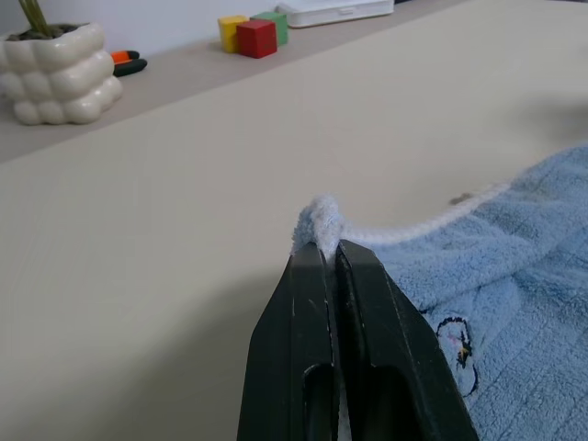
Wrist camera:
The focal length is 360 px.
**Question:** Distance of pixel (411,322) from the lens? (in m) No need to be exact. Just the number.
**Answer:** 0.07

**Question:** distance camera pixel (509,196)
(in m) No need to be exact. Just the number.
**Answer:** 0.17

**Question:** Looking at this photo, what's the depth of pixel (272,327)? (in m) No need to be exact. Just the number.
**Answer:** 0.07

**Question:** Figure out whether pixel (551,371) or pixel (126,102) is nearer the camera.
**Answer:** pixel (551,371)

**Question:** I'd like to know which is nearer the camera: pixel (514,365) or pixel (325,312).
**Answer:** pixel (325,312)

